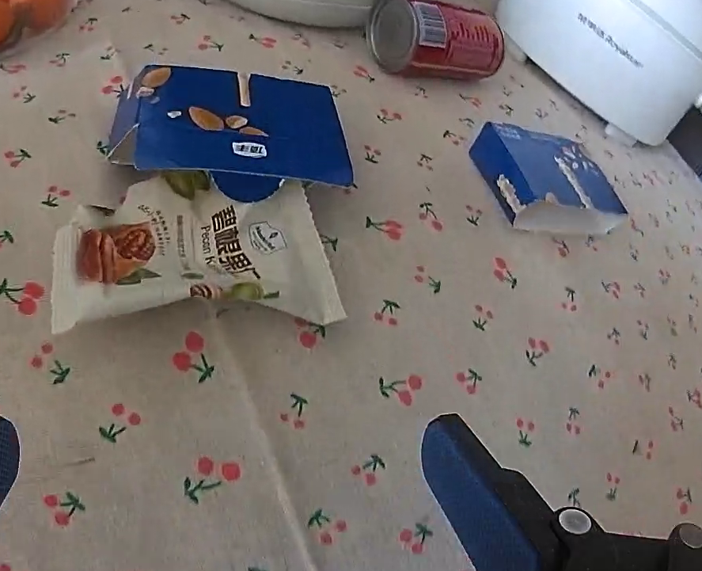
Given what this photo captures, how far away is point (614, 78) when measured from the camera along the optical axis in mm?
337

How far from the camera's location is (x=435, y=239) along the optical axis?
0.225 meters

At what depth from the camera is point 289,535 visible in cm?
13.5

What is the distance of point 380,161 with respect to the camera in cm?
24.2

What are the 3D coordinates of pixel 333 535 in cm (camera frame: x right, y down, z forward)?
(-0.2, 7.8, 14.0)

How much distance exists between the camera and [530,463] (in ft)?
0.588

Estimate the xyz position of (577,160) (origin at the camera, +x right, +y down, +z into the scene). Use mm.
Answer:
(140, -71, 264)

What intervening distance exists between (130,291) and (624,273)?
0.267 m

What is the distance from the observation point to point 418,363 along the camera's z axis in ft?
0.608

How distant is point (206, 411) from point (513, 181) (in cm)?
17.9

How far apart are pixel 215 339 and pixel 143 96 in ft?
0.353

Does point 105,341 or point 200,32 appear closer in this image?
point 105,341

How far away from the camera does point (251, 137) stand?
18.3 centimetres

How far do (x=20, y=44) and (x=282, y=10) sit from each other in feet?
0.539

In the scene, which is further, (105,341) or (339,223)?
(339,223)

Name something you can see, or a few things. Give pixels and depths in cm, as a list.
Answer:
- flattened blue carton (239, 131): 18.3 cm
- tipped red can (437, 34): 25.9 cm
- torn white snack wrapper (191, 261): 16.7 cm
- cherry-print counter (239, 537): 12.9 cm
- smaller blue box (544, 177): 23.4 cm

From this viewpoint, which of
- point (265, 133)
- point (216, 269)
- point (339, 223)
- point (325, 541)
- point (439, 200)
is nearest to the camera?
point (325, 541)

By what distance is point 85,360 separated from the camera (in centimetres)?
13.9
